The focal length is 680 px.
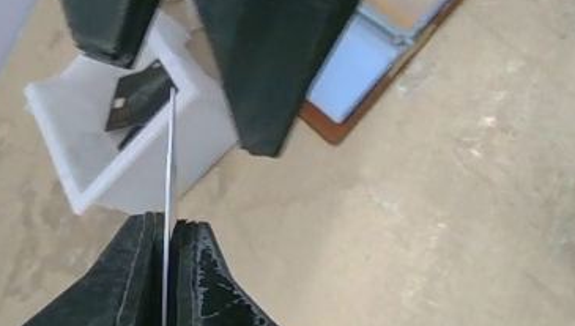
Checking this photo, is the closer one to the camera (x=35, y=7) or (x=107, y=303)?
(x=107, y=303)

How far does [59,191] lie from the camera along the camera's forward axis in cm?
58.0

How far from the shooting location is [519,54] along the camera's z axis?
1.355 feet

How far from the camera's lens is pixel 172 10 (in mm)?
574

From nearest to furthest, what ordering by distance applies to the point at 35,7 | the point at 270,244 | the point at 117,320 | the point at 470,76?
1. the point at 117,320
2. the point at 470,76
3. the point at 270,244
4. the point at 35,7

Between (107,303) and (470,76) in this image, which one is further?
(470,76)

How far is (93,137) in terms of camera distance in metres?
0.537

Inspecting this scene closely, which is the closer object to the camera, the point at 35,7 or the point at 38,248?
the point at 38,248

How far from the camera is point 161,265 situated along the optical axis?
0.112 m

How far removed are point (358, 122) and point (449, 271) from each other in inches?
4.44

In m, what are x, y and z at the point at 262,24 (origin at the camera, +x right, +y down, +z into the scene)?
(-0.009, -0.046, 0.221)

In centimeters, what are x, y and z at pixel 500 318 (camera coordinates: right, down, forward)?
(10.8, 8.0, 37.3)

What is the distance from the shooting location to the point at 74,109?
54.6 centimetres

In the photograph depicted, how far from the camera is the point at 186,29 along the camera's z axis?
55.8 centimetres

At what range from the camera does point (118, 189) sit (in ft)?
1.506

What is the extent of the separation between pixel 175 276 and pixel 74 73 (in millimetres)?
492

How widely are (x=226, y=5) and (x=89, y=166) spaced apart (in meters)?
0.300

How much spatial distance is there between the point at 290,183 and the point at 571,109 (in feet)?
0.574

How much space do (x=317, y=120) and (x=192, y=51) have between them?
143 mm

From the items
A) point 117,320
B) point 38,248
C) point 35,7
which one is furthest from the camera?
point 35,7

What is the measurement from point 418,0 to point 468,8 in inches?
1.25

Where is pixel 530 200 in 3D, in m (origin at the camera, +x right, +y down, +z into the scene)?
(0.128, 0.019, 0.384)

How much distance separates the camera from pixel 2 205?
618 millimetres
